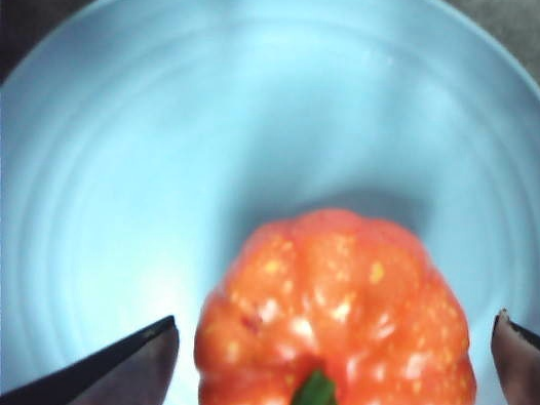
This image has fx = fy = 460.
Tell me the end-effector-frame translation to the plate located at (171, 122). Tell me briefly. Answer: Shift 0.056 meters left, 0.052 meters up and 0.048 meters forward.
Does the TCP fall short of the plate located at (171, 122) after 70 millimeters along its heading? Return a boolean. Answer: false
